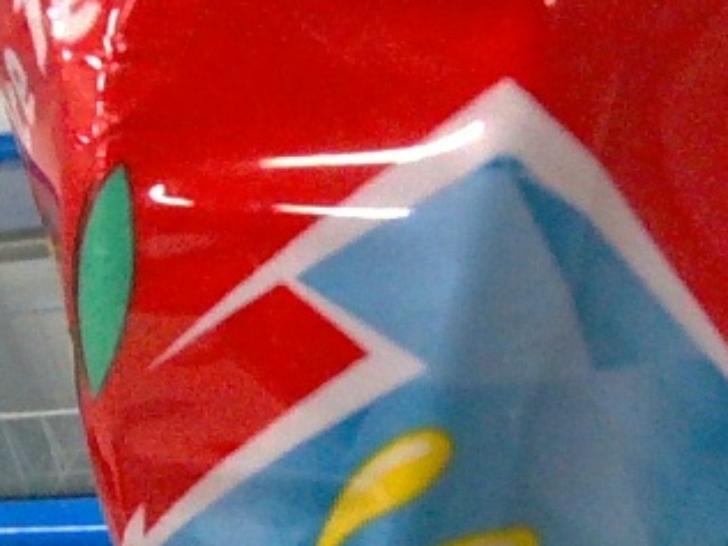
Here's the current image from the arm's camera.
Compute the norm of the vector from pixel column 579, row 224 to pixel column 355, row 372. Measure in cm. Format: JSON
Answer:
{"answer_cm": 2}
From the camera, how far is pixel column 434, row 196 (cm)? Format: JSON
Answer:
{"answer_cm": 6}
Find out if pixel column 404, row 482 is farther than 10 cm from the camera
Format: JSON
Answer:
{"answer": false}
